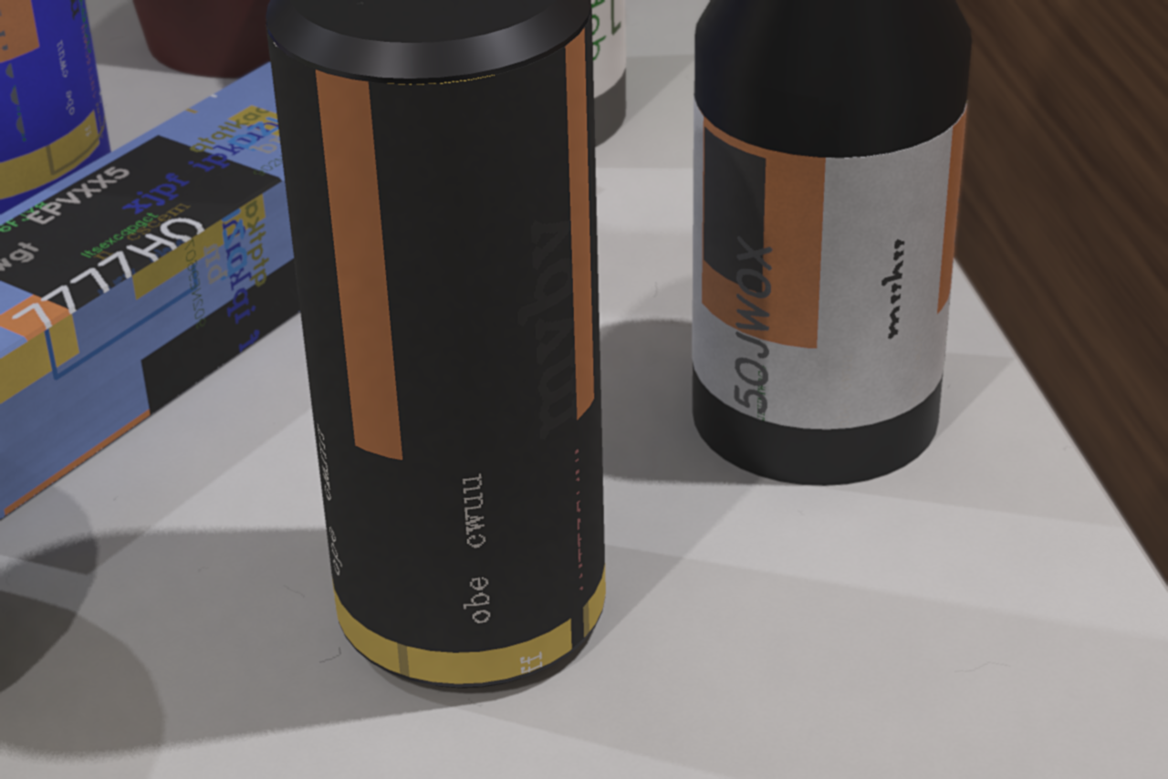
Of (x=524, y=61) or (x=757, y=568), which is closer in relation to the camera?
(x=524, y=61)

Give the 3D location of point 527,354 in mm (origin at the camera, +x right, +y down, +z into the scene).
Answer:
(-9, -6, 361)

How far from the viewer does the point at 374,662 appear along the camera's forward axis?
40.4cm

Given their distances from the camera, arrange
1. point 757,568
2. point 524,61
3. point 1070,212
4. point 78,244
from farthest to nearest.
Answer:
point 1070,212 → point 78,244 → point 757,568 → point 524,61

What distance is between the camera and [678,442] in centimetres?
46.7

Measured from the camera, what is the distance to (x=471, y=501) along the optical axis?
37.4cm

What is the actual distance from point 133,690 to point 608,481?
11.0 centimetres

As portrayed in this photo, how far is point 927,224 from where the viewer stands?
0.424 metres

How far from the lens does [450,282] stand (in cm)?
34.8

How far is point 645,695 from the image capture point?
402 mm

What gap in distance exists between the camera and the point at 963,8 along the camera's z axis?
1038 millimetres

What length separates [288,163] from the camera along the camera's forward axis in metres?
0.352

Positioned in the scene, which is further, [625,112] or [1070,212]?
[1070,212]

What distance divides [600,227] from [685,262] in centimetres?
2.7

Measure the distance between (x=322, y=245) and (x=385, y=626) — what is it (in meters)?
0.080

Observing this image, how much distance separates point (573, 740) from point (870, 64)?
0.450 feet

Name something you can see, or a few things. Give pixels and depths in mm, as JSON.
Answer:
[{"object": "can", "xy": [450, 322], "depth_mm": 352}]

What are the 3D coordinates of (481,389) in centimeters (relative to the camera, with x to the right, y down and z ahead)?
(-1.7, 0.0, 36.1)
